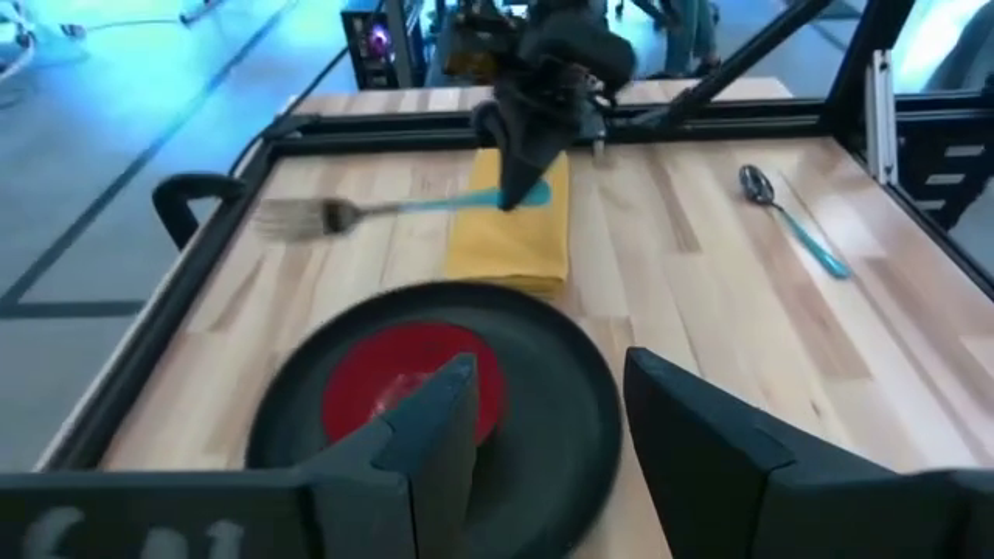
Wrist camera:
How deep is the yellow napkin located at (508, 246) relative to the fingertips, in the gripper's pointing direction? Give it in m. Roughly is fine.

0.38 m from the fingertips.

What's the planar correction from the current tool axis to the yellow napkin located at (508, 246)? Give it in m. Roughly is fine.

Shift 0.01 m to the left and 0.08 m down.

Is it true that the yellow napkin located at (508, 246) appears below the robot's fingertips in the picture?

No.

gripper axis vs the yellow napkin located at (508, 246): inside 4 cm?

no

